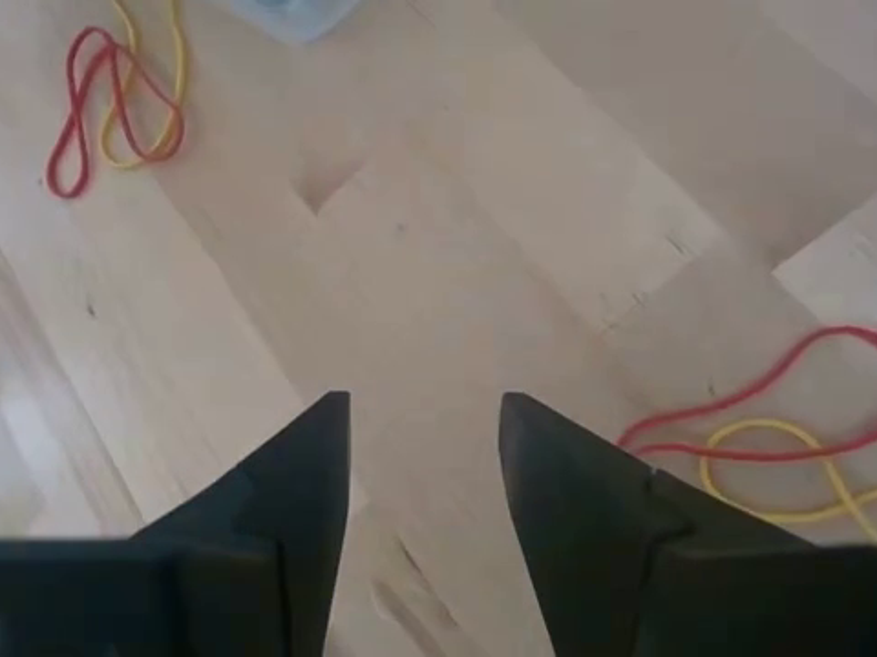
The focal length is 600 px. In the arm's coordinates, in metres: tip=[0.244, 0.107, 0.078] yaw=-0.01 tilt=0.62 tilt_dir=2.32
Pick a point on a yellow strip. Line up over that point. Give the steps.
Yellow strip: at (848, 502)
Going straight down, the gripper lands at: (529, 405)
Gap right in the picture ≈ 0.081 m
Gap up in the picture ≈ -0.023 m
Picture right, in the arm's axes = (cos(yaw), sin(yaw)) = (cos(-0.01), sin(-0.01)) = (1.000, -0.010)
Picture up, in the arm's axes = (-sin(yaw), cos(yaw)) = (0.010, 1.000)
Move = gap right · picture right + gap up · picture up = 0.081 · (1.000, -0.010) + (-0.023) · (0.010, 1.000) = (0.081, -0.024) m
New position = tip + move = (0.244, 0.107) + (0.081, -0.024) = (0.325, 0.083) m
Length of the move = √(0.081² + (-0.024)²) = 0.084 m
Lined up to begin with (within 0.02 m)? 0.084 ≥ 0.02, so no
